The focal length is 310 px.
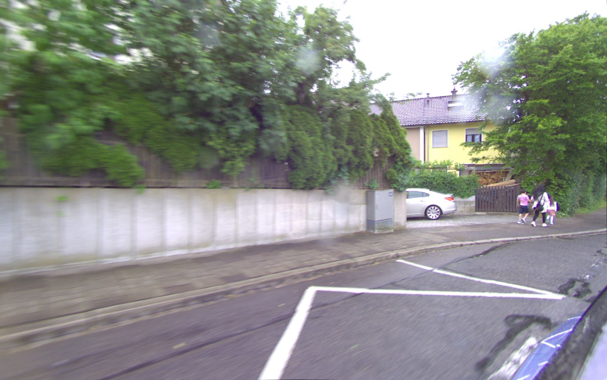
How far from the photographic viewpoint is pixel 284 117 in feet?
23.8

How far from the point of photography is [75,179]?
16.1 ft

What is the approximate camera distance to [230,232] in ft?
21.5

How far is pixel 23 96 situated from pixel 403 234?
28.0 ft

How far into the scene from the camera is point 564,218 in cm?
1411

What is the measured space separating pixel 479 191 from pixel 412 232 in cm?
853

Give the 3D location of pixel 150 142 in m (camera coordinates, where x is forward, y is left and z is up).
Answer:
(5.39, 2.56, 0.72)

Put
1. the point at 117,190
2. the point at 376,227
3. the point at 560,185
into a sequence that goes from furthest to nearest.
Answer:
the point at 560,185, the point at 376,227, the point at 117,190

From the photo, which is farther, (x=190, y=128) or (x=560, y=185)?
(x=560, y=185)

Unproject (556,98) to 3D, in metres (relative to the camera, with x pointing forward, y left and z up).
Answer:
(13.87, -11.35, 3.71)

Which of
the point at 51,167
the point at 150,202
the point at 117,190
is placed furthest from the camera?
the point at 150,202

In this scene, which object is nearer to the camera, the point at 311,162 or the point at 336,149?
the point at 311,162

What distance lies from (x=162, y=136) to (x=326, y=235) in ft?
15.4

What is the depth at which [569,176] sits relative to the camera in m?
15.2

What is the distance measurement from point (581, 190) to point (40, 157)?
25.6 meters

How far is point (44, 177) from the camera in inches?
182

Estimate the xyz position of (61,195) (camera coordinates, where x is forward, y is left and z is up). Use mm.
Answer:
(4734, 3592, -132)

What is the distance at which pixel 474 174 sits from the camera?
1556cm

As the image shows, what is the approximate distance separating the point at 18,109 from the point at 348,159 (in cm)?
654

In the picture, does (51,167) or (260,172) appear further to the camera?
(260,172)

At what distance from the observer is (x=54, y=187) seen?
4.69 meters

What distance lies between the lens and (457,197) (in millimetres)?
15813

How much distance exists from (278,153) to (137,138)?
2.81m
